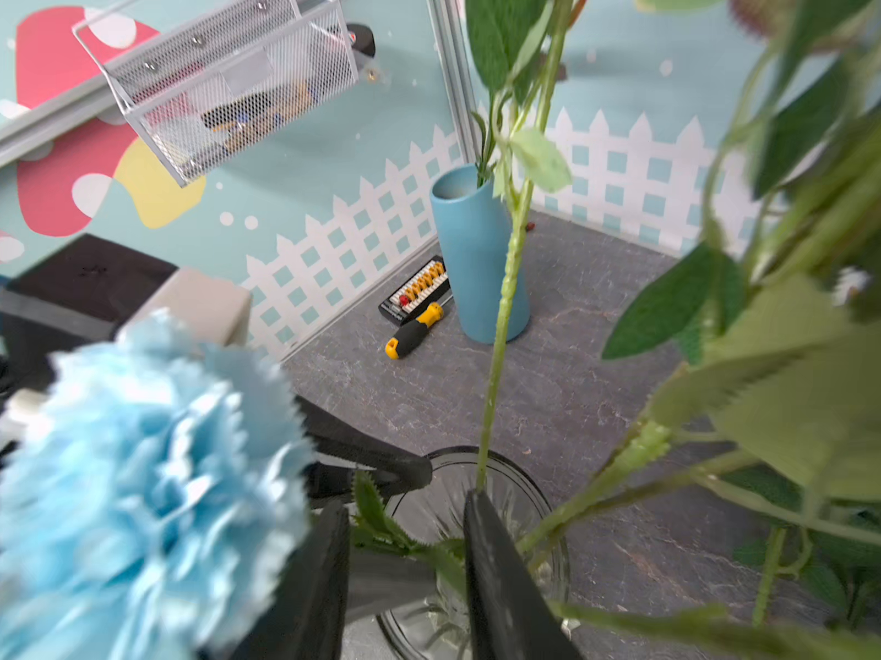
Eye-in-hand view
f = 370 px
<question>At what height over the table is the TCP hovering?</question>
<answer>I'd estimate 31.8 cm.</answer>
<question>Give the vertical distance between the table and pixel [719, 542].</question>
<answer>It's 0.0 cm up.</answer>
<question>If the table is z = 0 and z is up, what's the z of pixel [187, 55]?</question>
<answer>Its height is 40.1 cm.</answer>
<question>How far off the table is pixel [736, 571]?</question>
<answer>Its height is 0.0 cm.</answer>
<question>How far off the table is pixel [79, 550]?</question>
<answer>It's 37.5 cm up.</answer>
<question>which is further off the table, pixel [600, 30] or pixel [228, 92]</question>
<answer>It's pixel [228, 92].</answer>
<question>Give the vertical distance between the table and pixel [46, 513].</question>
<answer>Its height is 37.8 cm.</answer>
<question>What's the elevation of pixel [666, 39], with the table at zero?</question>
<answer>Its height is 23.3 cm.</answer>
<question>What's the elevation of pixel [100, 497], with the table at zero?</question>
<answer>It's 37.7 cm up.</answer>
